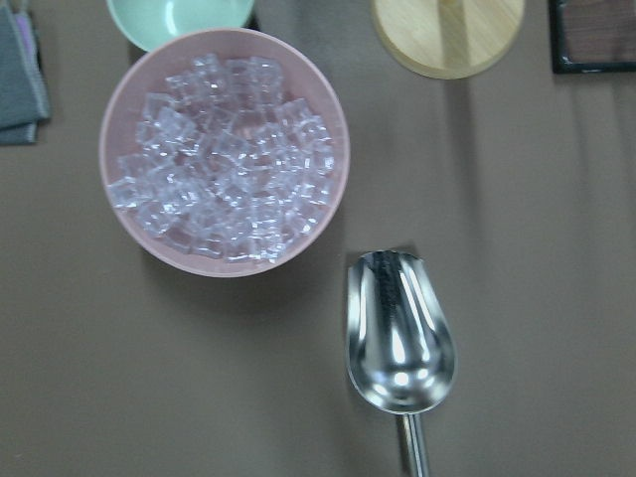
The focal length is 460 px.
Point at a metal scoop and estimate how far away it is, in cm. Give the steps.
Position in the image: (400, 350)
Edges: (347, 364), (454, 364)
Apparent span = 454 - 347 = 107 px
Real span ≈ 10.0 cm
Distance = focal length · real span / apparent span = 460 · 10.0 / 107 = 43.0 cm
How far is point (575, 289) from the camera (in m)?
0.445
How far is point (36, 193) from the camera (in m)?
0.484
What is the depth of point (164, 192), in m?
0.384
